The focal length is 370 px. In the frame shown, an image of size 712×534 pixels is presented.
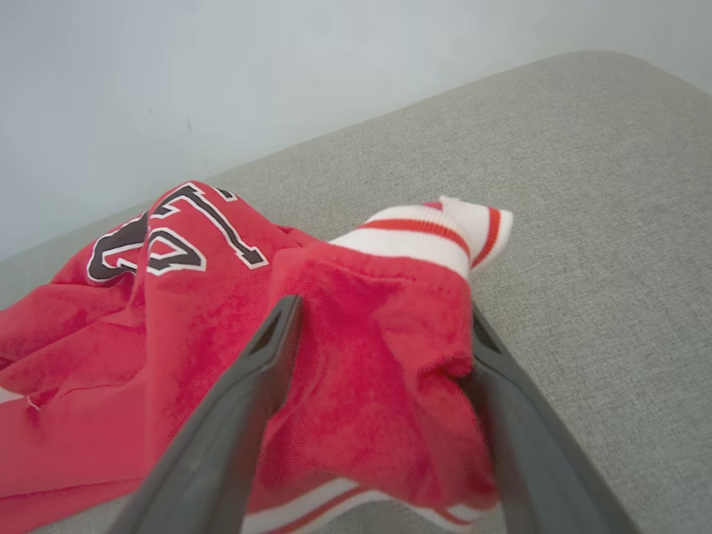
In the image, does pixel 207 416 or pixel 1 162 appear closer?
pixel 207 416

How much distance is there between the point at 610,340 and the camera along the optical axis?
0.539 ft

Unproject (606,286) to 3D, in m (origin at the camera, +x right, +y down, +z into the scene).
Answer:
(0.134, 0.010, 0.182)

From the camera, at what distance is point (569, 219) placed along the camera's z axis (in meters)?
0.22

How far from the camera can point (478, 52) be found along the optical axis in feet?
1.65

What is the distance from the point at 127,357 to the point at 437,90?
1.658 feet

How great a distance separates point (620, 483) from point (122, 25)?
609mm

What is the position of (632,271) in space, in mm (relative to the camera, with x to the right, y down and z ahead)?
(150, 2, 183)

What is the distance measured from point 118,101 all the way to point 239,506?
0.57 metres

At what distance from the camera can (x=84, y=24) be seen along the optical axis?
0.44 metres

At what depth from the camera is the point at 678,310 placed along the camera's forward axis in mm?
164

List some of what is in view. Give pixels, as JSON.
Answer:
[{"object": "striped cuff", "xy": [432, 233]}]

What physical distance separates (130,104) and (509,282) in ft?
1.74

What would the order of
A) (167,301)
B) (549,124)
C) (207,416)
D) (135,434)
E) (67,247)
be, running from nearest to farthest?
(207,416), (167,301), (135,434), (549,124), (67,247)

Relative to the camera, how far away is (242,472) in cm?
6.8

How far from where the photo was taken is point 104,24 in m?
0.44

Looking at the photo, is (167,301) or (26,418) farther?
(26,418)

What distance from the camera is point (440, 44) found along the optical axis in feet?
1.62
